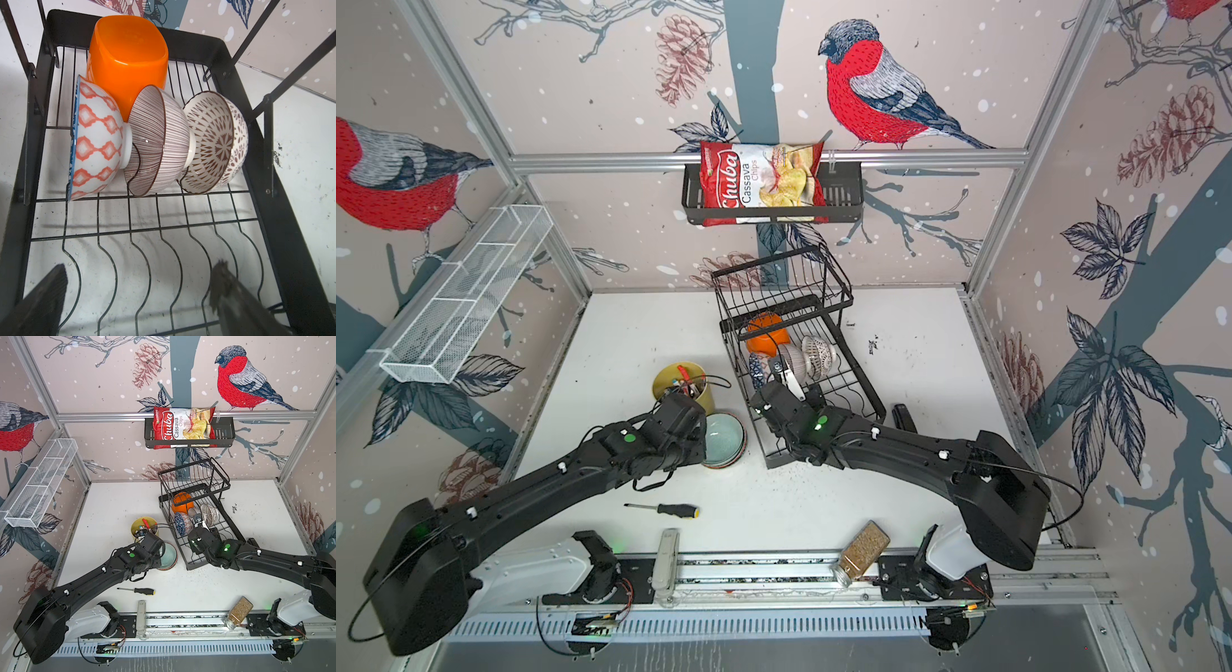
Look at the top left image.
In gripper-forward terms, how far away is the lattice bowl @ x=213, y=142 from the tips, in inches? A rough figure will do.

5

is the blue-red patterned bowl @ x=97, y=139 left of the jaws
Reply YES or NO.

YES

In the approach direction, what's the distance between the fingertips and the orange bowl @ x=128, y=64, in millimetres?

173

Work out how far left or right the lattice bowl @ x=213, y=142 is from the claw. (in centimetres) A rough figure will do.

right by 8

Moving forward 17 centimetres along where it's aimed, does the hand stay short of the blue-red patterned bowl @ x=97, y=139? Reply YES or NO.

NO

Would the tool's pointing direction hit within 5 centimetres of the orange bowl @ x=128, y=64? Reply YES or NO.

NO

